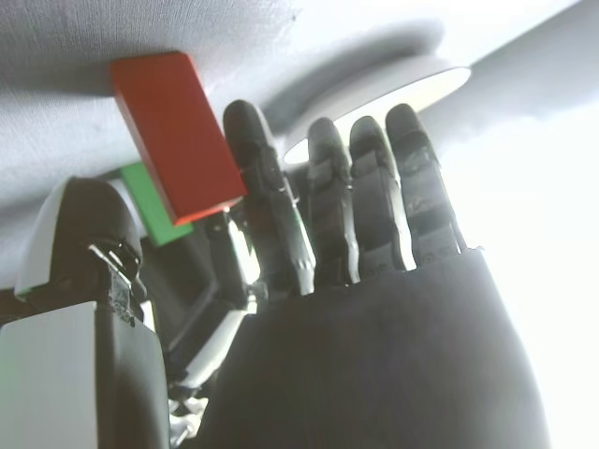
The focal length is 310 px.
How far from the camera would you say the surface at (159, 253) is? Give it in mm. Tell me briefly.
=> The distance from the camera to the surface at (159, 253) is 693 mm.
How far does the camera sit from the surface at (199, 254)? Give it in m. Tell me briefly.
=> The surface at (199, 254) sits 0.724 m from the camera.
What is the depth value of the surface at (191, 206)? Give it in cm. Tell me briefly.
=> Relative to the camera, the surface at (191, 206) sits at a depth of 10.9 cm.
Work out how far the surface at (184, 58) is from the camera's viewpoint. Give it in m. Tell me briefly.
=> The surface at (184, 58) has a depth from the camera of 0.112 m.
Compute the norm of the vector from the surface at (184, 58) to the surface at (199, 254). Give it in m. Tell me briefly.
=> The distance from the surface at (184, 58) to the surface at (199, 254) is 0.662 m.
